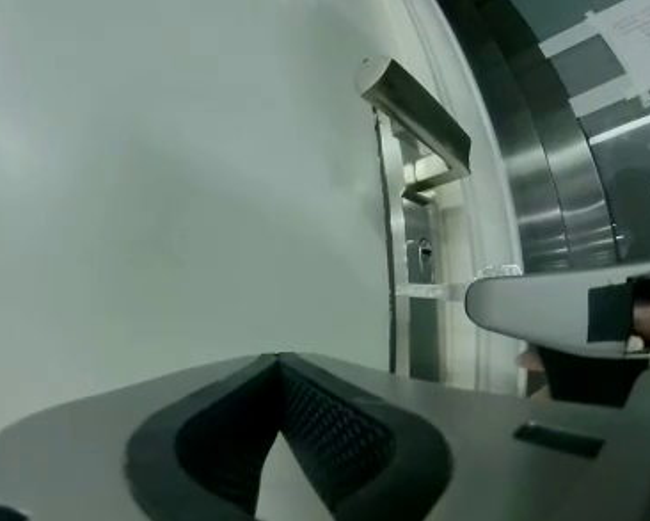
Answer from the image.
Of the spot at (208, 315) and the spot at (386, 248), which one is farther from the camera? Tell me briefly.
The spot at (386, 248) sits farther back.
Tell me the distance between the camera and the spot at (475, 306). Answer in centimetres. Tell me briefly.
12.6 cm from the camera.
How far into the scene is the spot at (444, 205), counting from the camera, in centimetres? Tell me briefly.
Roughly 25.8 cm.
how far between the spot at (420, 214) and the spot at (416, 29)
Answer in centimetres. Tell me briefly.
The distance is about 29.1 cm.
what's the real distance the spot at (444, 205) to the spot at (386, 248)
Answer in centimetres. Tell me briefly.
Roughly 9.8 cm.
Checking: how far is the spot at (416, 29) from my camera right now, in centimetres? Tell me briefly.
Maybe 29.3 cm.
What distance separates the spot at (313, 64) from the camera, in centimetres? Tell me briefly.
The depth is 18.0 cm.
